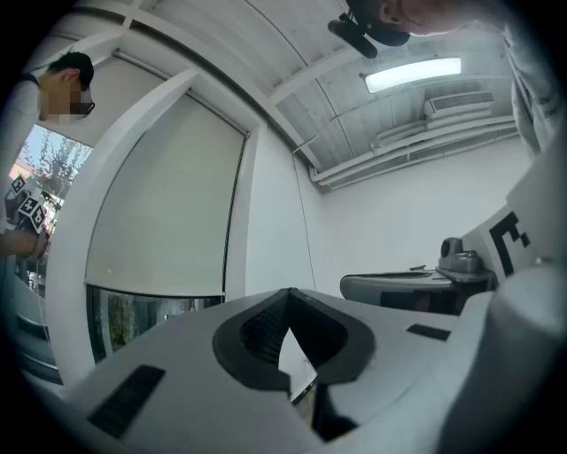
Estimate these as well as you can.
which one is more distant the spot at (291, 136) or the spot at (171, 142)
spot at (291, 136)
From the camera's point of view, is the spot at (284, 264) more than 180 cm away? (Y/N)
N
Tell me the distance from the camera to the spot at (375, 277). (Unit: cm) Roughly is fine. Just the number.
10
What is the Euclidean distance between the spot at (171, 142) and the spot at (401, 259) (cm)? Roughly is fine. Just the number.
244
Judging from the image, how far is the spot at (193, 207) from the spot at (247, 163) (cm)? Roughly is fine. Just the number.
56
